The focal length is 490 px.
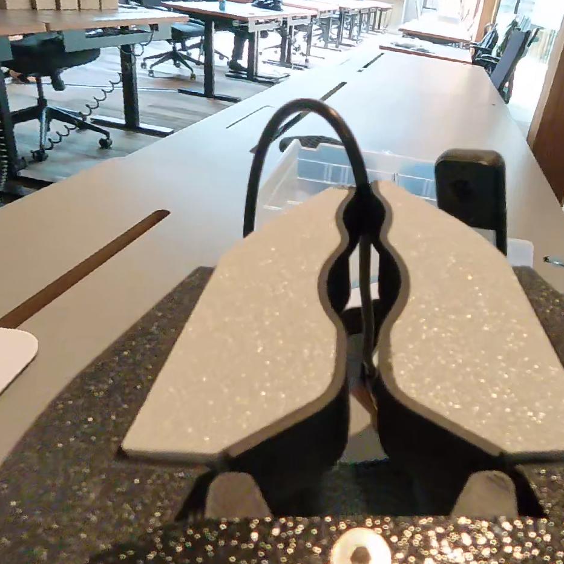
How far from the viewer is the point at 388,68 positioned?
2.070 m

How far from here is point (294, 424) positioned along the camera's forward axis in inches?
2.73

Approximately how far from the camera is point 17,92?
376.5 cm

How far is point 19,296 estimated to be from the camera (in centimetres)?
50.4

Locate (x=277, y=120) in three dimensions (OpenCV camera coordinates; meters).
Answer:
(0.001, -0.065, 0.189)

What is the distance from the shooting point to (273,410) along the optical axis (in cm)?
7.1

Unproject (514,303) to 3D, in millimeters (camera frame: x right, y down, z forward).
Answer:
(42, 3, 80)

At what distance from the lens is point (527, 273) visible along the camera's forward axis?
0.086 meters

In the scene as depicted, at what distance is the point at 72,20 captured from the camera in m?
2.203

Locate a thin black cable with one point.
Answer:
(299, 106)

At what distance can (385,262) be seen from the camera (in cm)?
9.6
